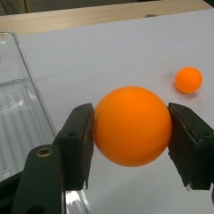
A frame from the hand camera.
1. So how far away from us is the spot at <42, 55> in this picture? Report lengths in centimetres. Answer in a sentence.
In this image, the depth of the spot at <42, 55> is roughly 29.6 centimetres.
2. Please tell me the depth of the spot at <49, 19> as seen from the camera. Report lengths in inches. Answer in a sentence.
From where the picture was taken, the spot at <49, 19> is about 15.7 inches away.
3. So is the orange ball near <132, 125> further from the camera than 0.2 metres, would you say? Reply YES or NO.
NO
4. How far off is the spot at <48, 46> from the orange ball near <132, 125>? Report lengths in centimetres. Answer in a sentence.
The vector from the orange ball near <132, 125> to the spot at <48, 46> has a length of 28.0 centimetres.
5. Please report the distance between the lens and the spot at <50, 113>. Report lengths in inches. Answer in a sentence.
The range from the camera to the spot at <50, 113> is 9.3 inches.
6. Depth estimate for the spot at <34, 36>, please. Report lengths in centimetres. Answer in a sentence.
The distance between the lens and the spot at <34, 36> is 31.9 centimetres.
